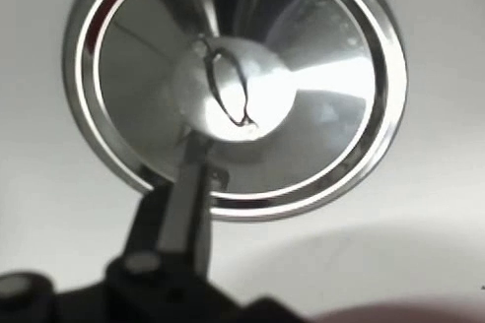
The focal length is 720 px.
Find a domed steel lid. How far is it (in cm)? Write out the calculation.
Pixel: (235, 50)
Endpoints: (75, 5), (396, 124)
Span in pixels = sqrt((396 - 75)**2 + (124 - 5)**2) = 342 px
Actual span ~ 9.8 cm
Depth = focal length * actual span / span in pixels = 720 * 9.8 / 342 = 20.6 cm
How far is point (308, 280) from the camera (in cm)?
25.2
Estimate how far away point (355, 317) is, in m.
0.26
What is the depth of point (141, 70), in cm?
20.9
